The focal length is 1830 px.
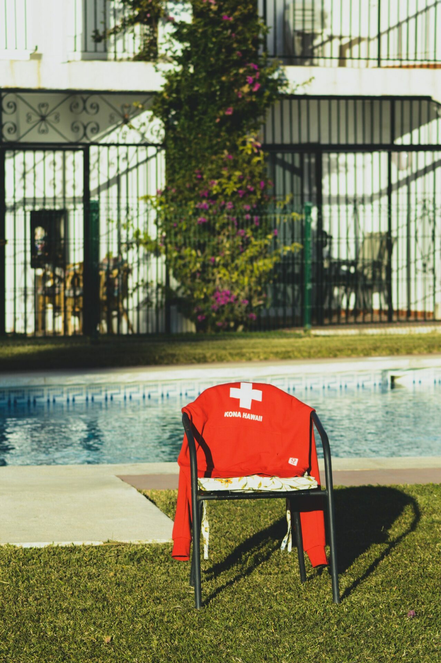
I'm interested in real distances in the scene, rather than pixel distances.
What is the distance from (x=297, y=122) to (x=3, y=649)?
26062mm

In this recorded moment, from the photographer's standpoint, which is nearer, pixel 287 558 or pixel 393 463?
pixel 287 558

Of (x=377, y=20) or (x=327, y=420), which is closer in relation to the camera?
(x=327, y=420)

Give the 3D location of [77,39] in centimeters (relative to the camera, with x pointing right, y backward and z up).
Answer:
(-219, -2791, 446)

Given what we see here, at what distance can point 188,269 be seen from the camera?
26781 mm

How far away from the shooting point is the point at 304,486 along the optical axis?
6648 millimetres

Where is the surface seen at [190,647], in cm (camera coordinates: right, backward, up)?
(-10, -601, -104)

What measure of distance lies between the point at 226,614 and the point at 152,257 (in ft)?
71.3

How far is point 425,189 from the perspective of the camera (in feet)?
106

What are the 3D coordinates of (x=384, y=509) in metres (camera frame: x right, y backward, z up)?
(0.86, -9.55, -0.93)

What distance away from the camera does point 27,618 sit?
21.4 feet

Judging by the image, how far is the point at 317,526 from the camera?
23.5ft

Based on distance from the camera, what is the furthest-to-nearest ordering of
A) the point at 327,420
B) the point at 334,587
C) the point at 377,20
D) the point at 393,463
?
the point at 377,20 → the point at 327,420 → the point at 393,463 → the point at 334,587

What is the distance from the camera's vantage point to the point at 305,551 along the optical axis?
7770 millimetres

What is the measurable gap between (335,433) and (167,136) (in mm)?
11791

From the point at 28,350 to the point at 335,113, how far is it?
10879mm

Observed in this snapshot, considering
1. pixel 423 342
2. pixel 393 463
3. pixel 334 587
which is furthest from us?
pixel 423 342

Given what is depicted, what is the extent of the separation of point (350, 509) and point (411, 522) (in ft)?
1.77

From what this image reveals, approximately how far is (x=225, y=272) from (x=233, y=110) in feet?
7.88

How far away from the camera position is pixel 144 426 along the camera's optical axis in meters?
16.7

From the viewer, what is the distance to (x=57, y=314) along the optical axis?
28.0 m

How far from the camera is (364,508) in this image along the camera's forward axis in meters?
9.59

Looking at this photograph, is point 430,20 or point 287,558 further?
point 430,20
